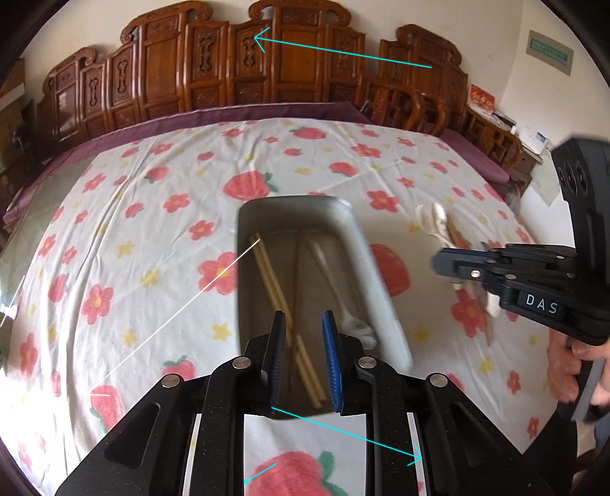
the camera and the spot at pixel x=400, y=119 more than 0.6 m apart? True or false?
True

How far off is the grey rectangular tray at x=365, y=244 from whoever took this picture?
0.216 m

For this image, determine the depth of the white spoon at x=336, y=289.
0.245 m

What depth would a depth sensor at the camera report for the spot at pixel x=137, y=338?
0.185 m

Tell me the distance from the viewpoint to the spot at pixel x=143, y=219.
0.282 m

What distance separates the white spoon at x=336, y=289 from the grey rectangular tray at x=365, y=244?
0.060 m

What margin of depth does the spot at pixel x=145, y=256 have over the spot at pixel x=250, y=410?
0.179 m

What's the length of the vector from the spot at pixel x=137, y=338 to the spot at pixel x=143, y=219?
0.182 m

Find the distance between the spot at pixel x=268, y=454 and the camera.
0.142 m

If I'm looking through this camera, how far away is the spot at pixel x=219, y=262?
0.252 m

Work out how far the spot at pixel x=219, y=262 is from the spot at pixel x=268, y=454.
0.203 m

